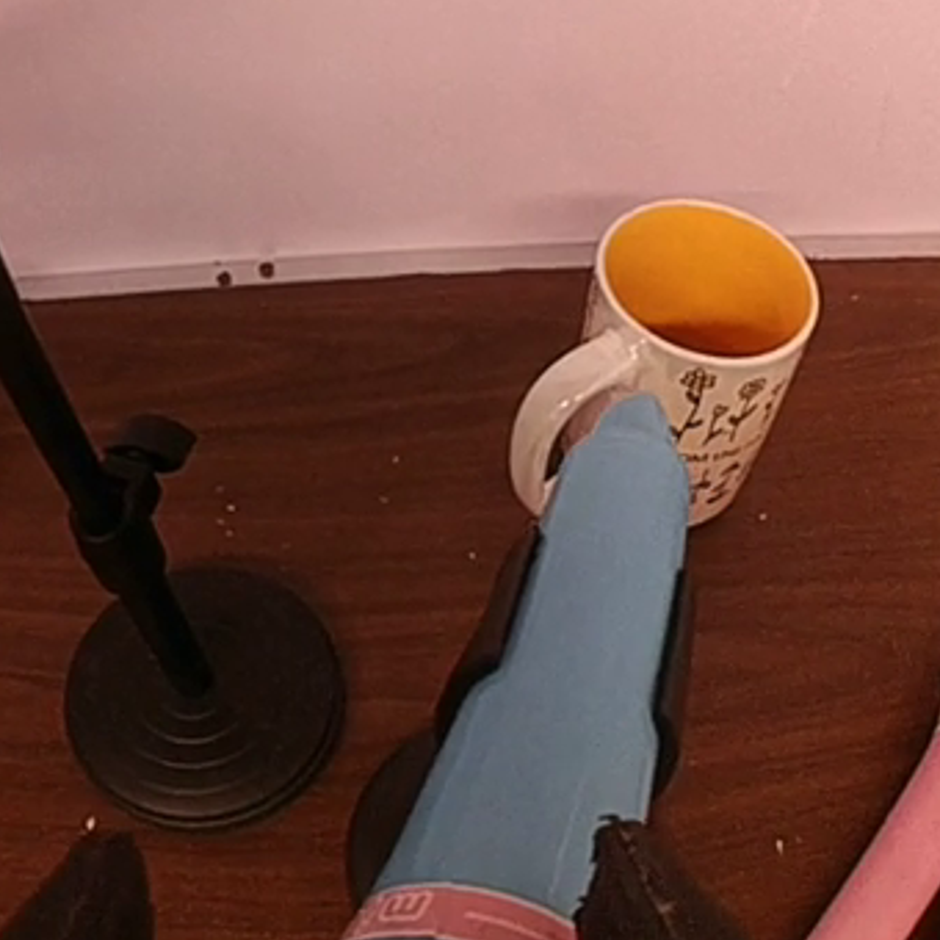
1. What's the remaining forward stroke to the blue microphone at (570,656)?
1.9 inches
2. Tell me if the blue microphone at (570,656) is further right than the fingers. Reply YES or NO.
YES
